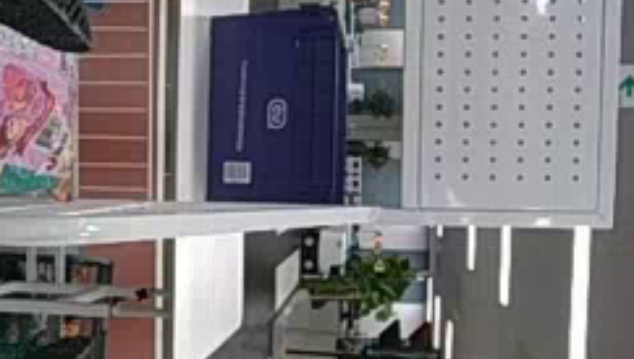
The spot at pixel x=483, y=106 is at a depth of 0.5 m.
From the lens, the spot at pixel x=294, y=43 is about 1.4 m away.
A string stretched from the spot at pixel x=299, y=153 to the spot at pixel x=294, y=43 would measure 0.3 m.
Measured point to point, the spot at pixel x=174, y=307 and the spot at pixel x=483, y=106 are 1.0 m apart.
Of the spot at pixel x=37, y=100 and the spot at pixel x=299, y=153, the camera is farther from the spot at pixel x=299, y=153.
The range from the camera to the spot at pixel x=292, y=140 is 1.4 m.
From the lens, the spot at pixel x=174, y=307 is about 1.3 m away.
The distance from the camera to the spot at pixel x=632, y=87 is 3.0 m.
